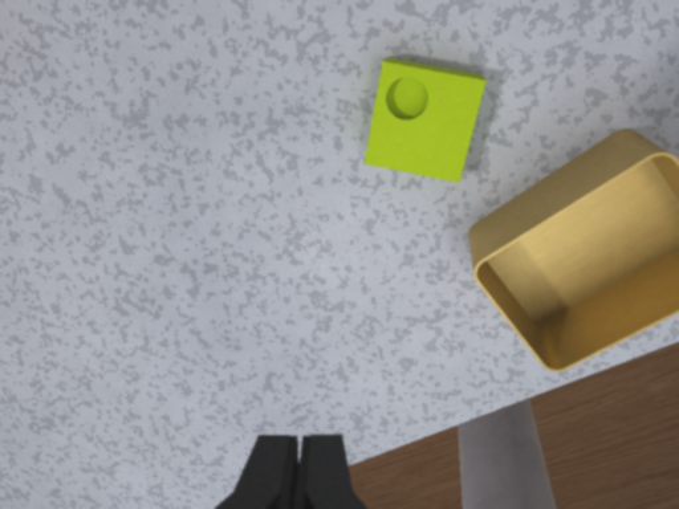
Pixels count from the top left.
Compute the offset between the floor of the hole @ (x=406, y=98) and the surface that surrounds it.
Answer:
1 cm
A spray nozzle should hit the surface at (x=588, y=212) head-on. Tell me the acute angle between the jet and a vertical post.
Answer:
0 degrees
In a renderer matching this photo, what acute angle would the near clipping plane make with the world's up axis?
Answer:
65 degrees
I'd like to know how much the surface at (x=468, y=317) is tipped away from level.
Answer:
0 degrees
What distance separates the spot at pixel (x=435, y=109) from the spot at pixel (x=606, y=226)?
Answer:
15 cm
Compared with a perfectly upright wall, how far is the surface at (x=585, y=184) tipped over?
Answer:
0 degrees
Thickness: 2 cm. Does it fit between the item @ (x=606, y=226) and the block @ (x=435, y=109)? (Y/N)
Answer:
Y
